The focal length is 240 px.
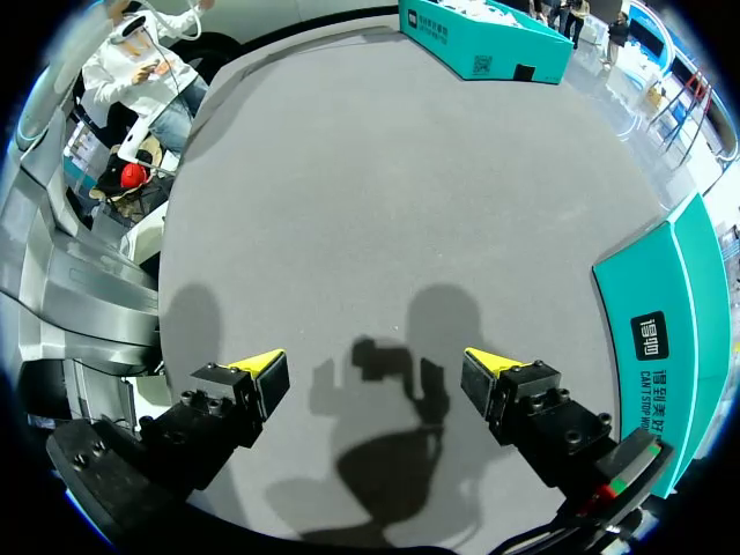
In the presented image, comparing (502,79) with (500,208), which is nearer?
(500,208)

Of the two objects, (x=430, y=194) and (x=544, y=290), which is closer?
(x=544, y=290)

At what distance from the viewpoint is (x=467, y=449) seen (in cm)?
18.5

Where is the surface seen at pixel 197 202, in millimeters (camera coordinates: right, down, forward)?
(-300, -107, 322)

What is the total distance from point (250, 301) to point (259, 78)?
586 millimetres

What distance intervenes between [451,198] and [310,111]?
28.8 centimetres

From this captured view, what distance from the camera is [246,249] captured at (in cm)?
28.1

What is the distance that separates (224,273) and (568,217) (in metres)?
0.458

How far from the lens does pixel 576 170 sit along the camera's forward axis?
10.52 inches

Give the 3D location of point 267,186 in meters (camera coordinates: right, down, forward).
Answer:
(-0.151, -0.112, 0.308)

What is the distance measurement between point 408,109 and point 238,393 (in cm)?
40.6

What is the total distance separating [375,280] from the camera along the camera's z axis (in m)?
0.251

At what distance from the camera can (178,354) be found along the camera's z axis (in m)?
0.246

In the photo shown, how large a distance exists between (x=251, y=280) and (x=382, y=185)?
0.640 ft

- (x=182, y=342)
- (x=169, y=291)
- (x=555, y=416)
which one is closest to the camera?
(x=555, y=416)

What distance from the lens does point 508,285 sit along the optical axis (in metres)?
0.234

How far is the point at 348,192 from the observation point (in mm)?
288

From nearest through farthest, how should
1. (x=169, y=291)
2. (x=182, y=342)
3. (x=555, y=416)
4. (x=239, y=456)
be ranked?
(x=555, y=416) < (x=239, y=456) < (x=182, y=342) < (x=169, y=291)

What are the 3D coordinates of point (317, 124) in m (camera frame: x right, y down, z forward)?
(-0.093, -0.228, 0.339)

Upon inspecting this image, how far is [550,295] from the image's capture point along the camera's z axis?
223 mm

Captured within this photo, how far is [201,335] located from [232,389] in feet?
0.883

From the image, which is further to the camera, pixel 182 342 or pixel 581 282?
pixel 182 342

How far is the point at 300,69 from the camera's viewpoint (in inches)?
16.68
